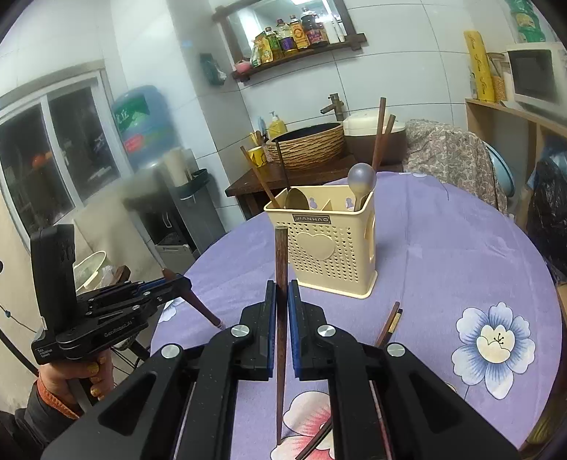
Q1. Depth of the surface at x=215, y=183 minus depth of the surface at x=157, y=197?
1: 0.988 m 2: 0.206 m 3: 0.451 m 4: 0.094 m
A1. 2

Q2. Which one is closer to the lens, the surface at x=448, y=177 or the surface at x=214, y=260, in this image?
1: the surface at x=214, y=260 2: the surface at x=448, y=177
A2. 1

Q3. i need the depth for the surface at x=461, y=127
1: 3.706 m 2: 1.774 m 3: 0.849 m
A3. 3

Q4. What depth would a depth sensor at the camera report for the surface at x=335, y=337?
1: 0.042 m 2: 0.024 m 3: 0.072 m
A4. 3

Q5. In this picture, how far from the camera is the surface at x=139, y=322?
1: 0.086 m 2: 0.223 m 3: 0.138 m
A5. 3

